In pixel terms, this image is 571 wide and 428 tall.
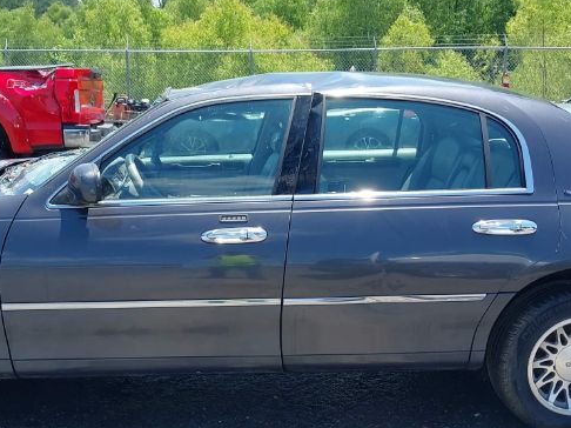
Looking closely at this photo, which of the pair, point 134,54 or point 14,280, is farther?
point 134,54

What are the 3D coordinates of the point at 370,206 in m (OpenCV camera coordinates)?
(0.37, -0.03, 3.99)

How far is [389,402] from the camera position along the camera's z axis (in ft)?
14.9

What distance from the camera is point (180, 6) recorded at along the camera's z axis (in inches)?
1305

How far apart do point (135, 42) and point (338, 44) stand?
6.27 meters

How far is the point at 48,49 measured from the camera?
18.3 metres

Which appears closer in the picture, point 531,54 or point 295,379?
point 295,379

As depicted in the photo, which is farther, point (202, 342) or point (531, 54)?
point (531, 54)

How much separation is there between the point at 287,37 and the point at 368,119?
19.9 m

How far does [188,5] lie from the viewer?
109 ft

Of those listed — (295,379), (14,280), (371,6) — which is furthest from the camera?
(371,6)

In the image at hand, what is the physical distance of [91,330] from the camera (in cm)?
393

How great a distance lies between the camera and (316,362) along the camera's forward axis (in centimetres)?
402

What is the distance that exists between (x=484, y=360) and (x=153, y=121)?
1877 mm

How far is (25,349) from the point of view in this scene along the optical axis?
394 centimetres

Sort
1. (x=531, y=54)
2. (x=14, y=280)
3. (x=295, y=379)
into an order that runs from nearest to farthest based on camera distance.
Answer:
1. (x=14, y=280)
2. (x=295, y=379)
3. (x=531, y=54)

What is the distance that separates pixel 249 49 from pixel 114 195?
46.1ft

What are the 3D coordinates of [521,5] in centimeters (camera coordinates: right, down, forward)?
(574, -508, 2247)

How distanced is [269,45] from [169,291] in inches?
727

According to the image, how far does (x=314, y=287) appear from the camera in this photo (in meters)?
3.92

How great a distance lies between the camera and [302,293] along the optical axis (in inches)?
154

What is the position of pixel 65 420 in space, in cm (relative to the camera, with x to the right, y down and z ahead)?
(-106, 99, 426)

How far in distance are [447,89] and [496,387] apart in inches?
55.1
